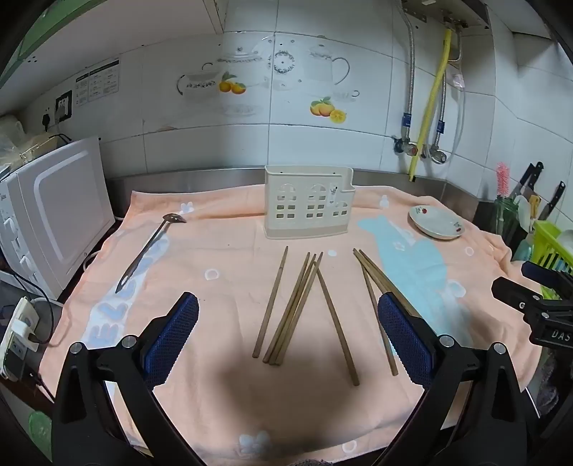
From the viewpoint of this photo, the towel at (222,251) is 16.1 inches away.
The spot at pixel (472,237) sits 18.1 inches from the camera.
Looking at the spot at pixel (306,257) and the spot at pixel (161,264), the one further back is the spot at pixel (306,257).
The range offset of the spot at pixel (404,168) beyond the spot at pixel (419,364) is 22.0 inches.
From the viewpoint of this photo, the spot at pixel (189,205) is 20.6 inches away.
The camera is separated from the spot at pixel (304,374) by 8.6 inches.
